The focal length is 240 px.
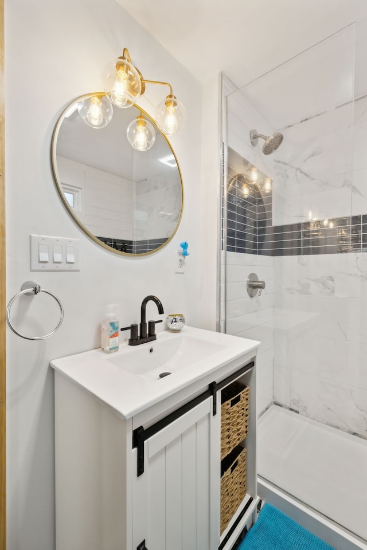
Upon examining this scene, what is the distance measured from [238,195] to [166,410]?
1.39 meters

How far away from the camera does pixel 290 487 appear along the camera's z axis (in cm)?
127

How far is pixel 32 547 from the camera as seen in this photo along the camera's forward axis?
838mm

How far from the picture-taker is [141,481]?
622 mm

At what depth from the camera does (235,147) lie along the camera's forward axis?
5.37ft

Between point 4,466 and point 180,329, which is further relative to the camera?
point 180,329

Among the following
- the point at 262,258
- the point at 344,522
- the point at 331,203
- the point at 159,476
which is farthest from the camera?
the point at 262,258

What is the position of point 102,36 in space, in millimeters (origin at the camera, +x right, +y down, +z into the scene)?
(-360, -1065, 1069)

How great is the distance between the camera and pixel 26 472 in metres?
0.83

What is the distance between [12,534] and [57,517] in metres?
0.14

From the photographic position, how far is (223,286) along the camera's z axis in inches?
61.6

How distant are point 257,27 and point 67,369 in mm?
1858

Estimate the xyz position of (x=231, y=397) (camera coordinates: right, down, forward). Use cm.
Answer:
(22, 56, 109)

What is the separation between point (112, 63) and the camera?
95 cm

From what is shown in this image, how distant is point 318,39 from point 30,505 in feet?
8.26

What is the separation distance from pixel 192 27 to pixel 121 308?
151 cm

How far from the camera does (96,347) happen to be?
1.03 metres

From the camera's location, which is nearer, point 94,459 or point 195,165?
point 94,459

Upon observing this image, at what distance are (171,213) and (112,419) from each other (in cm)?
107

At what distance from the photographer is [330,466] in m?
1.38

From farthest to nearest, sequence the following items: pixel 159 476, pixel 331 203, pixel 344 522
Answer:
pixel 331 203, pixel 344 522, pixel 159 476

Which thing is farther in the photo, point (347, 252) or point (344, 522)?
point (347, 252)

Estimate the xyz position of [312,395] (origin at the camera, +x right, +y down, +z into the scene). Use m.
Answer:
(0.89, 0.83, 1.66)
